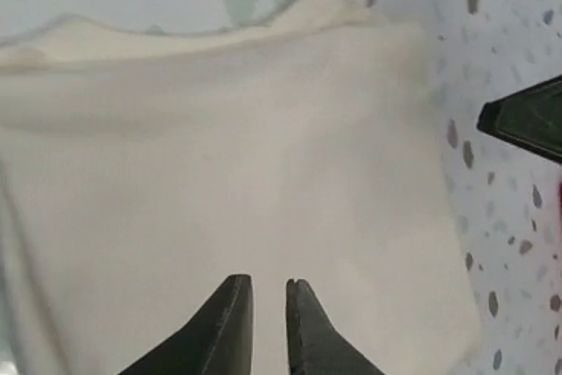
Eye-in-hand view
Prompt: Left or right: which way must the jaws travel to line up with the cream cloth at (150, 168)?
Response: Left

